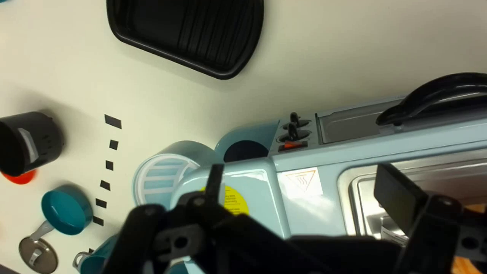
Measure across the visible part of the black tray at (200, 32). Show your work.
Real span ≈ 23.4 cm
Opposite edges: (119, 39), (258, 39)
Span in pixels = 258 − 119 = 139 px
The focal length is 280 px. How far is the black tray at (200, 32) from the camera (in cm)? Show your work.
Depth = focal length × real span ÷ span in pixels = 280 × 23.4 ÷ 139 = 47.1 cm
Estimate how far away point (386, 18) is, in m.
0.40
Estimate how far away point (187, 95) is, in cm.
49.9
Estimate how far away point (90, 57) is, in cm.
51.5
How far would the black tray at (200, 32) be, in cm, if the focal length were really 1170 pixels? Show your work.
Depth = focal length × real span ÷ span in pixels = 1170 × 23.4 ÷ 139 = 197.0 cm
